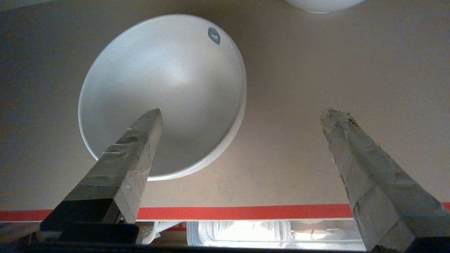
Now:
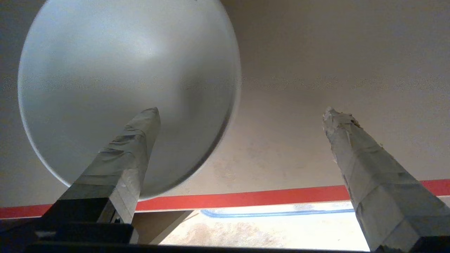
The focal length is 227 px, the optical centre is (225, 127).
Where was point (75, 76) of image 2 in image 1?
[119, 93]
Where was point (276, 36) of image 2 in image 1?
[276, 81]
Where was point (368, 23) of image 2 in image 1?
[348, 76]
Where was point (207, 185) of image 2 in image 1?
[210, 198]
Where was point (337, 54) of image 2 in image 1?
[324, 97]
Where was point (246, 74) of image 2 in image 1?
[251, 107]
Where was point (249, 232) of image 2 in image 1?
out of view
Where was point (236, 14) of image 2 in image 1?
[246, 64]
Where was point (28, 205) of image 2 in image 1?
[41, 209]
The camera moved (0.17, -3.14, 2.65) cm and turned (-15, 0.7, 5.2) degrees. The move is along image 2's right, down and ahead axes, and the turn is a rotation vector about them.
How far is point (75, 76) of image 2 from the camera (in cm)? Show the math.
Same point in image 1: (119, 93)
Lens distortion: small
Corrected for the turn = (119, 93) rotated by (15, -0.7, -5.2) degrees = (102, 39)
Disparity in y = 39 - 76 = -37 px
Pixels from centre = 39 - 127 = -88 px
Depth = (focal length · move down - pixels from centre · move ahead) / disparity = (227 · (-3.14) - (-88) · 2.65) / (-37) = (-712.78 - (-233.2)) / (-37) = -479.58 / (-37) = 13.0 cm
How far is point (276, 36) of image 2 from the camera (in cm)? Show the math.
Same point in image 1: (276, 81)
Lens distortion: small
Corrected for the turn = (276, 81) rotated by (15, -0.7, -5.2) degrees = (270, 9)
Disparity in y = 9 - 36 = -27 px
Pixels from centre = 9 - 127 = -118 px
Depth = (focal length · move down - pixels from centre · move ahead) / disparity = (227 · (-3.14) - (-118) · 2.65) / (-27) = (-712.78 - (-312.7)) / (-27) = -400.08 / (-27) = 14.8 cm
